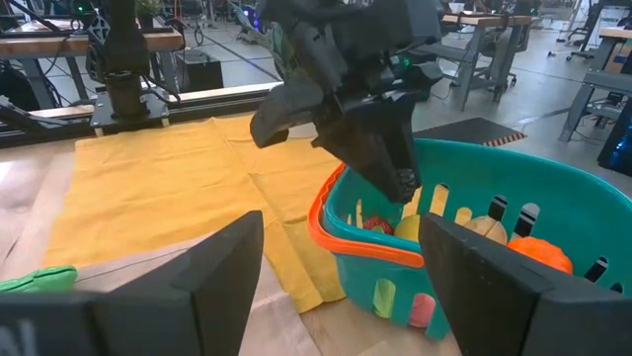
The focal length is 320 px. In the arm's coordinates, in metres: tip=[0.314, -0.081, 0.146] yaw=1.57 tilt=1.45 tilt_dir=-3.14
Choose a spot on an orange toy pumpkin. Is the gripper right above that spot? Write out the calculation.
Orange toy pumpkin: pixel (545, 252)
Spot straight below the gripper: below the picture
Gap right in the picture ≈ 0.187 m
Gap up in the picture ≈ 0.124 m
Picture right, in the arm's axes = (cos(yaw), sin(yaw)) = (cos(1.57), sin(1.57)) = (0.001, 1.000)
Picture up, in the arm's axes = (-sin(yaw), cos(yaw)) = (-1.000, 0.001)
Move = gap right × picture right + gap up × picture up = 0.187 × (0.001, 1.000) + 0.124 × (-1.000, 0.001) = (-0.124, 0.187) m
Goal = tip + move = (0.314, -0.081) + (-0.124, 0.187) = (0.190, 0.106) m
Distance to move = √((-0.124)² + 0.187²) = 0.224 m
Lined up (within 0.02 m)? 0.224 ≥ 0.02, so no
